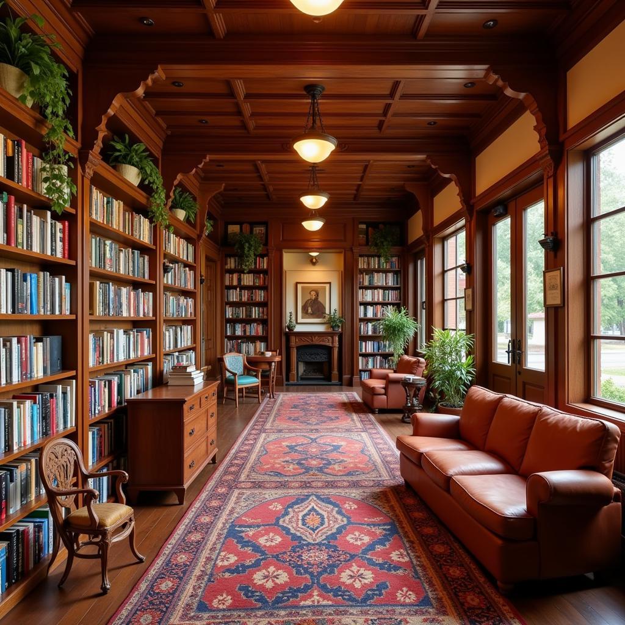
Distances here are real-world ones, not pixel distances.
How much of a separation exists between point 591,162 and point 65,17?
4.04m

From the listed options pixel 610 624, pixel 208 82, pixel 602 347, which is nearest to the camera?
pixel 610 624

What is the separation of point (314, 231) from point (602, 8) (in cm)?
679

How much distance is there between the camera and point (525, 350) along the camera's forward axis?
188 inches

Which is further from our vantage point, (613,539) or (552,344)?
(552,344)

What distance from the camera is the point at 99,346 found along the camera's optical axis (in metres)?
3.64

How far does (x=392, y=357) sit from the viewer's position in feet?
31.3

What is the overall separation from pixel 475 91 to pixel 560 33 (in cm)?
114

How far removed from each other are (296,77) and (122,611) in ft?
12.6

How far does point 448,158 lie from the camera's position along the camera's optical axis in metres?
5.97

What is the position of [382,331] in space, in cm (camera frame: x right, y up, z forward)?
(141, -39, 922)

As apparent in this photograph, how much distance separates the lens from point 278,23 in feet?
11.3

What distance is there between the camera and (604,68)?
126 inches

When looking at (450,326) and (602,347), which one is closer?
(602,347)

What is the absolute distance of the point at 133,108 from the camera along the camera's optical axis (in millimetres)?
4477

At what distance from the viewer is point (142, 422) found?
12.0 ft

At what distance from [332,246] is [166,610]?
7920 millimetres

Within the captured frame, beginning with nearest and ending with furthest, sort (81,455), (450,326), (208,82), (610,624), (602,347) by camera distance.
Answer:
(610,624)
(81,455)
(602,347)
(208,82)
(450,326)

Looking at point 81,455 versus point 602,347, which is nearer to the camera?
point 81,455

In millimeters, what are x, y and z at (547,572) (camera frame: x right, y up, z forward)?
(1234, -1362, 2389)

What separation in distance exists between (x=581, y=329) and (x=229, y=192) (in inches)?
262

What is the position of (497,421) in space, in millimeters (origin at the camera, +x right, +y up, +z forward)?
(1391, -821, 3430)

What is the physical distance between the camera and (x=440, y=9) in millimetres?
3236
